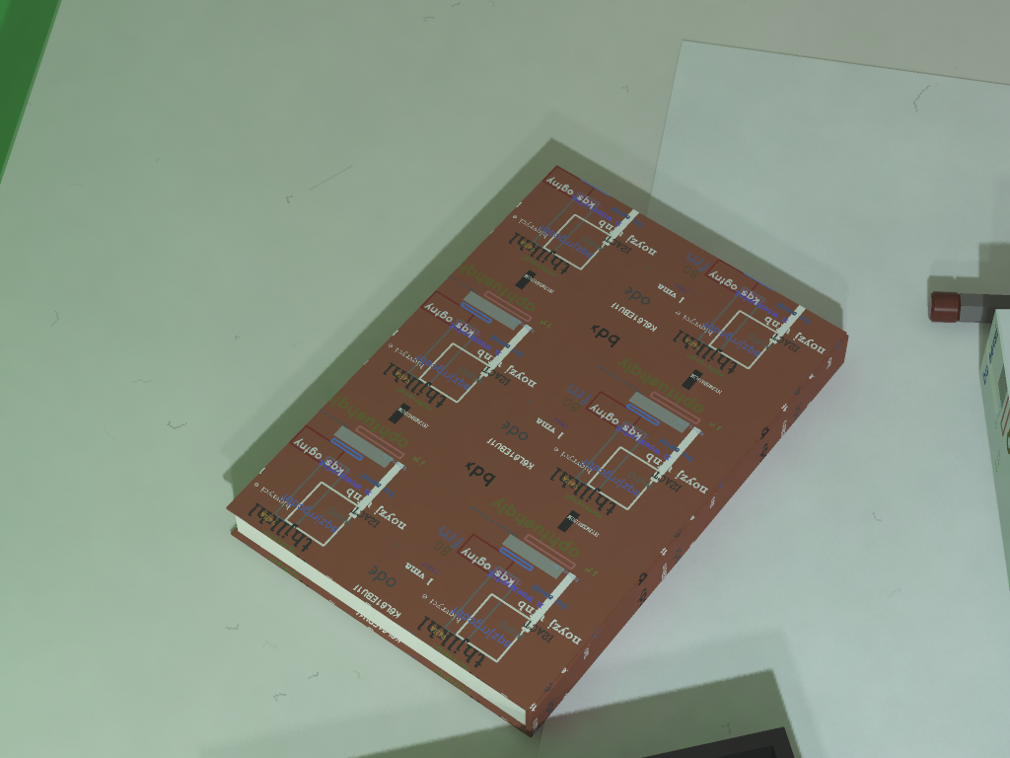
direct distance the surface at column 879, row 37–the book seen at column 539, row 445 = 23.4 cm
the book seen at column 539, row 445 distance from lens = 82.2 cm
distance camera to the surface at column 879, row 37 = 94.7 cm
